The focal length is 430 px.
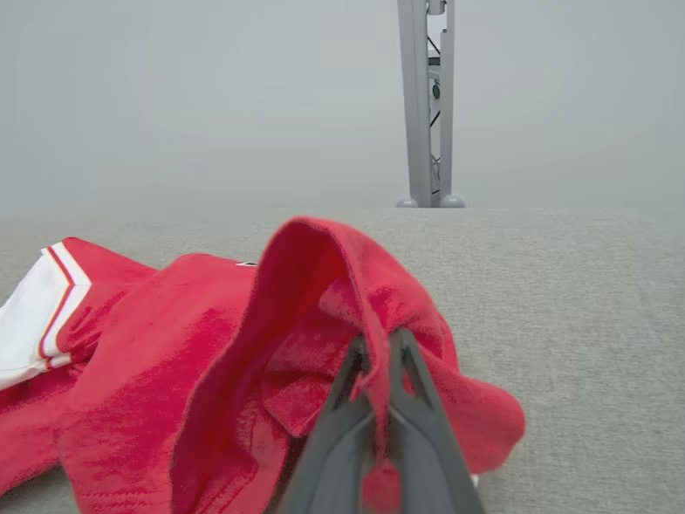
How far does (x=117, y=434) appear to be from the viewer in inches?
7.14

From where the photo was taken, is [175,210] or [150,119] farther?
[175,210]

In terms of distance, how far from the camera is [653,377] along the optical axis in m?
0.20

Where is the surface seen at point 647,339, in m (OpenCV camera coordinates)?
(0.170, 0.045, 0.223)

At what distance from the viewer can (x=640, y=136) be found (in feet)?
1.88

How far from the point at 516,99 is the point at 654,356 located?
47.1 cm

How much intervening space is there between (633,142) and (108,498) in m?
0.69

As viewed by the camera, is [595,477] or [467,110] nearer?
[595,477]

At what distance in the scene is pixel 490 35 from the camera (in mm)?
565

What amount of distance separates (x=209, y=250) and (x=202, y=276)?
0.14m

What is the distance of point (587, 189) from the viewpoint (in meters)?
0.63

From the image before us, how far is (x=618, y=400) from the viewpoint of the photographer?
0.633 ft

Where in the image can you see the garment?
[202, 374]

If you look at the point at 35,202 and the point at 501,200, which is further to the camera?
the point at 35,202

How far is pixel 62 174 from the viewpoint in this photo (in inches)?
33.51

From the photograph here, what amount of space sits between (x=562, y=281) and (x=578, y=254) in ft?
0.14

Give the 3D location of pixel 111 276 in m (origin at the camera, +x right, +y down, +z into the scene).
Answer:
(-0.158, 0.014, 0.307)

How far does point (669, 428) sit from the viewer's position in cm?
17.7
